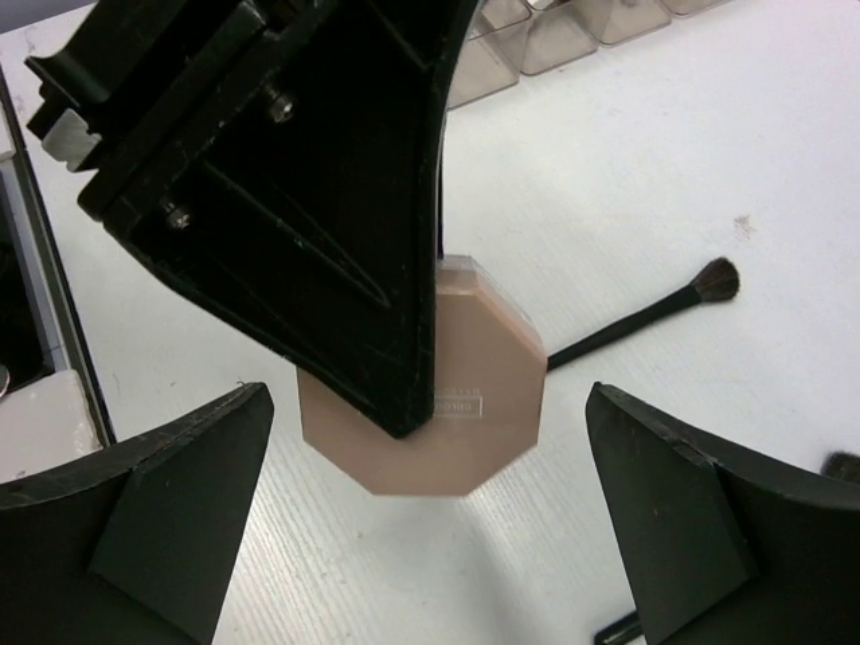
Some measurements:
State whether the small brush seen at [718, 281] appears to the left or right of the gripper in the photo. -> right
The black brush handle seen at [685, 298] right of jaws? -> yep
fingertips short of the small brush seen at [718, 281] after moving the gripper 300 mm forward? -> nope
